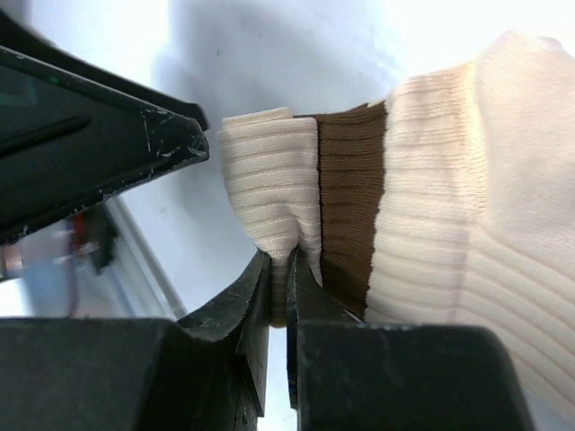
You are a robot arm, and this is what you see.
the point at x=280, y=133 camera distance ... 5 in
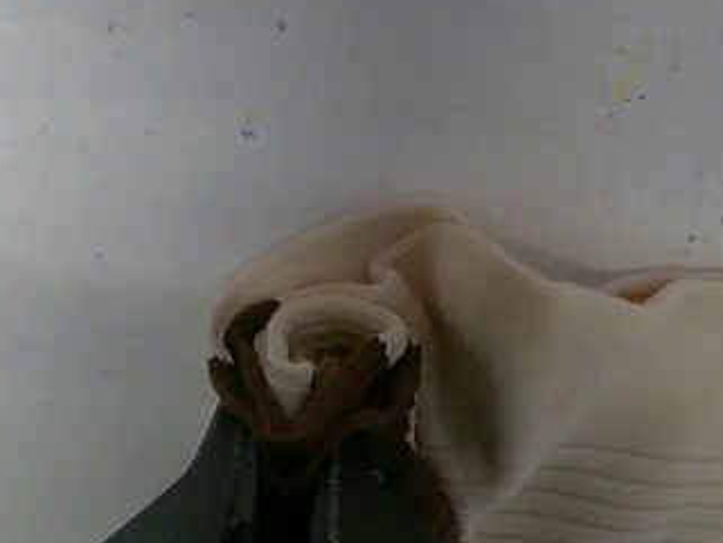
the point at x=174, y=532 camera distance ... 3 in
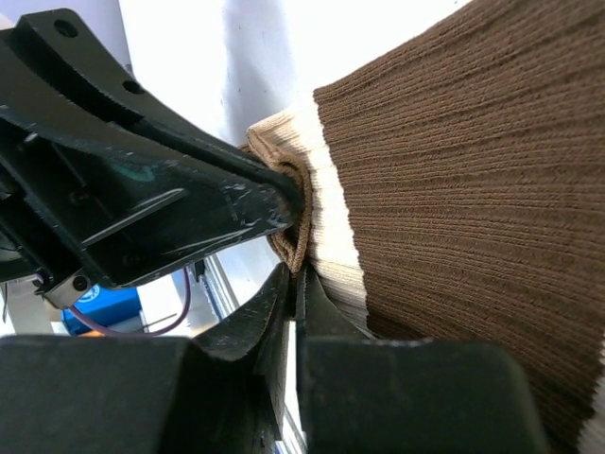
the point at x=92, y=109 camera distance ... 5 in
